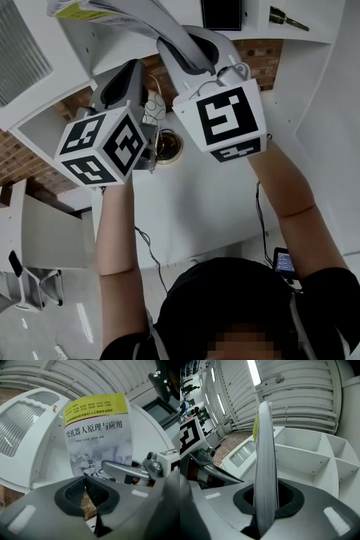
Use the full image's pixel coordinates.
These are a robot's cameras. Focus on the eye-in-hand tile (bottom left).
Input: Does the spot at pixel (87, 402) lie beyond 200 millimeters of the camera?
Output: No.
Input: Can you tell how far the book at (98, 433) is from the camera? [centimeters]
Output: It's roughly 12.5 centimeters from the lens.
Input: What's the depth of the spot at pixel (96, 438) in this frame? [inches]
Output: The depth is 5.1 inches.
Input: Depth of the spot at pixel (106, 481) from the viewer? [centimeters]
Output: It's about 6.5 centimeters away.
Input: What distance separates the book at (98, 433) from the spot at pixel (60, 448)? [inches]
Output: I get 15.5 inches.
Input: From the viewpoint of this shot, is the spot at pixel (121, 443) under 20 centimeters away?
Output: Yes.
